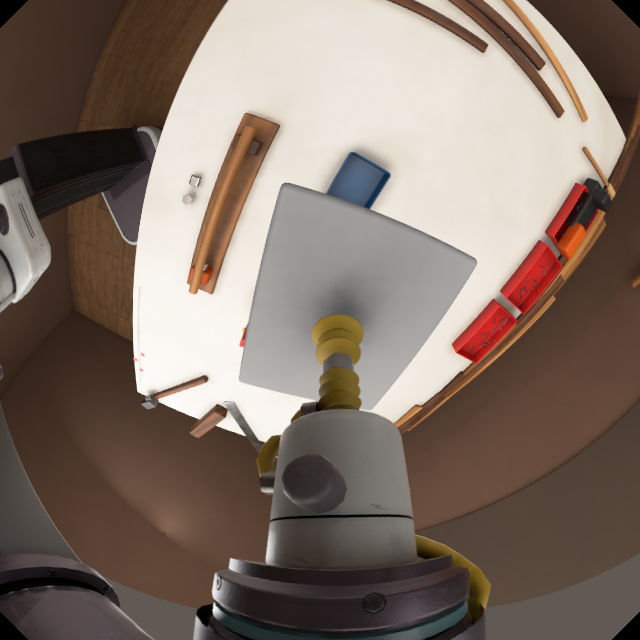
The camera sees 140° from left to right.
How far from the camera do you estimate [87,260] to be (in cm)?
144.2

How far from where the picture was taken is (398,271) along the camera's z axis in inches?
4.83

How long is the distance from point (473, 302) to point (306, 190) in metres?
0.79

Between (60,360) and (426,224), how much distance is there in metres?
2.59

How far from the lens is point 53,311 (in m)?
1.41

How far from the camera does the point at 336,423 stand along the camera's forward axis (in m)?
0.07

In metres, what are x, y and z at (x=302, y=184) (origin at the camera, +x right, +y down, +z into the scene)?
(-0.041, -0.315, 0.550)

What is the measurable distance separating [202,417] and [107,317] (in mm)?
1525

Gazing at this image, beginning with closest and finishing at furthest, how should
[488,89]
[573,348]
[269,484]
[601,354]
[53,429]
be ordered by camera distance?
1. [269,484]
2. [488,89]
3. [601,354]
4. [573,348]
5. [53,429]

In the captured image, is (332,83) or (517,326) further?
(517,326)

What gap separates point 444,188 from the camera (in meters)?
0.53

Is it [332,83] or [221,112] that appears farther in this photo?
[221,112]

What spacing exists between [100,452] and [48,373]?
0.82m

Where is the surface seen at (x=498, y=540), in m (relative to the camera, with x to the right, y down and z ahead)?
(0.671, 0.829, 0.560)

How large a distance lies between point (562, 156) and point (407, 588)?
0.94 metres

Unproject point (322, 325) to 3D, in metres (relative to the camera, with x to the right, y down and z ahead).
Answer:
(0.001, 0.002, 0.119)

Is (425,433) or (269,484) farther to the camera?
(425,433)

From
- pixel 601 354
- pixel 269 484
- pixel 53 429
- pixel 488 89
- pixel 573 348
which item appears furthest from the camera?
pixel 53 429

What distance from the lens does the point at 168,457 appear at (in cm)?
144.6

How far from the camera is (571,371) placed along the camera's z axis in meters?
0.64

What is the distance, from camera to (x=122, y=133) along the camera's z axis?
706 millimetres

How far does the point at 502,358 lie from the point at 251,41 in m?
1.44

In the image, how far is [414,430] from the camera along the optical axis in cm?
134.4
